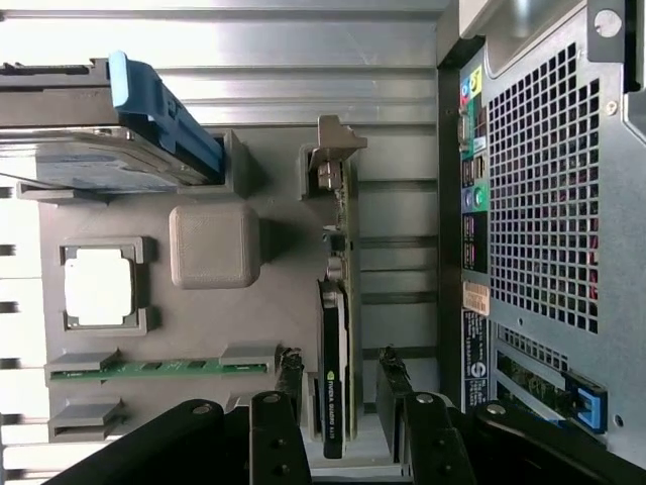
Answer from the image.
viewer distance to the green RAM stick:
258mm
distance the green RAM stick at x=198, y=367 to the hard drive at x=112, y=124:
180mm
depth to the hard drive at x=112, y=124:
122mm
